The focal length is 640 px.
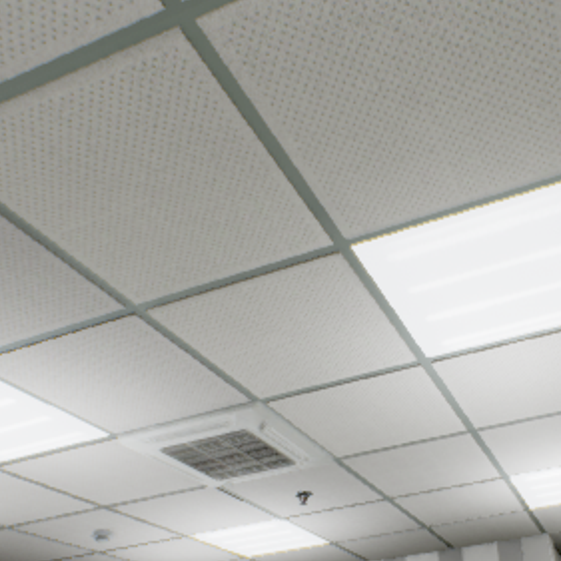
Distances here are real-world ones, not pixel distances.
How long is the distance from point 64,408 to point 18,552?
10.7 feet

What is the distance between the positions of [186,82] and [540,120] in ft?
3.59

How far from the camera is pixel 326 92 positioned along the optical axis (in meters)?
2.07

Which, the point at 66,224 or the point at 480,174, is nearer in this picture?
the point at 480,174

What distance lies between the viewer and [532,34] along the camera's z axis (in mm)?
1855

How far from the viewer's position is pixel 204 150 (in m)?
2.29

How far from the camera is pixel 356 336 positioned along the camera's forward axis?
3111 mm

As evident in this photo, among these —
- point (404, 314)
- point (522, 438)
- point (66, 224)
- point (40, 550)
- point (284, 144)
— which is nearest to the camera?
point (284, 144)

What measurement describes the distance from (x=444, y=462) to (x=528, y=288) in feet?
6.82

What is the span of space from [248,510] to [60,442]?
1.75m

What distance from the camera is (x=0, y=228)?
104 inches

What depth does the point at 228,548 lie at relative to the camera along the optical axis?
621cm

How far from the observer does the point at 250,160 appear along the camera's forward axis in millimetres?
2302

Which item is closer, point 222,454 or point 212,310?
point 212,310

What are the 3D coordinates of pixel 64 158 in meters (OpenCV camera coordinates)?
(-0.66, -0.36, 2.36)

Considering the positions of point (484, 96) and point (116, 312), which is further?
point (116, 312)

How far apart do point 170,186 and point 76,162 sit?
290 millimetres

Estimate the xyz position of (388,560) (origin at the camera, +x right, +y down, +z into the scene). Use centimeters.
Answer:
(119, 314, 669)

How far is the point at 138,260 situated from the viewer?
2.75m

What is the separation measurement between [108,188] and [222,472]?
2.55 meters

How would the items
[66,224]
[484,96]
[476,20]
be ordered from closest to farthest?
1. [476,20]
2. [484,96]
3. [66,224]

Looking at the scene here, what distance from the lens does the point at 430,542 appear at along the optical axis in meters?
6.13

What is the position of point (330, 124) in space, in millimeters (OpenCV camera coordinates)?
(178, -477, 2158)
